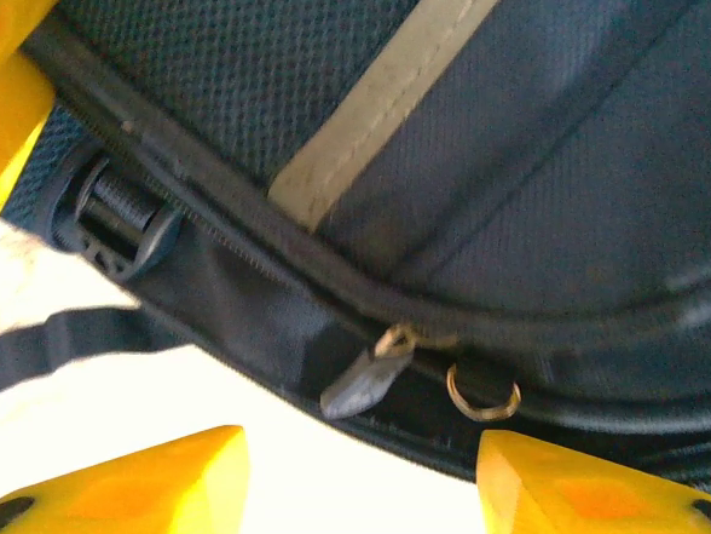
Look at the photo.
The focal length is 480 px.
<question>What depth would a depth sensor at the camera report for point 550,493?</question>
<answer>It's 6.5 centimetres away.</answer>
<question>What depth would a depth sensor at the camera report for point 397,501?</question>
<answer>It's 18.3 centimetres away.</answer>
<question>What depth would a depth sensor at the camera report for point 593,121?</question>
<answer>It's 8.5 centimetres away.</answer>
